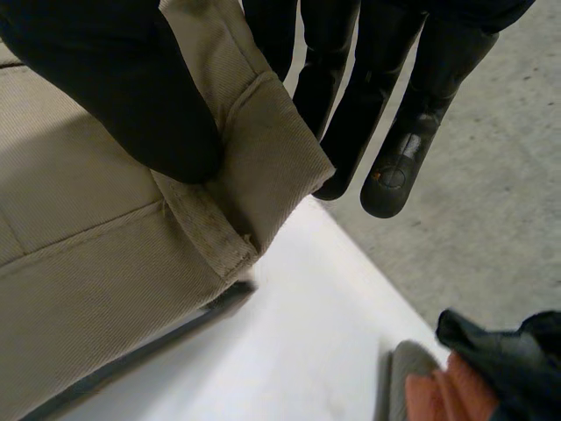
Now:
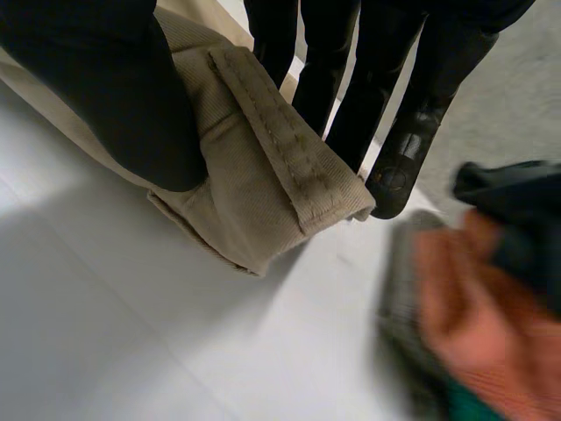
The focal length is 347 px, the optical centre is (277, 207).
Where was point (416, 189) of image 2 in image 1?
[403, 299]
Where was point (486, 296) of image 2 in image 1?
out of view
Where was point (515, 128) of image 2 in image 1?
[491, 248]
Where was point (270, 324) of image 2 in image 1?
out of view
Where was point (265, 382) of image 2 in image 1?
out of view
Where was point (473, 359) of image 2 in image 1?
out of view
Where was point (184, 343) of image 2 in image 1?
out of view
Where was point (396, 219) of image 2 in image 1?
[385, 346]
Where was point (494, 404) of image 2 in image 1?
out of view
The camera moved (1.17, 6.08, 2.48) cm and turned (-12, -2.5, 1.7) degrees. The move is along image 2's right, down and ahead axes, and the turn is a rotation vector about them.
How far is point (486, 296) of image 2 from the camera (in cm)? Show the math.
Match in image 1: out of view, so can't triangulate
Estimated depth ≈ 17.2 cm
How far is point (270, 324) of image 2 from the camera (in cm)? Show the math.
Match in image 1: out of view, so can't triangulate
Estimated depth ≈ 18.4 cm
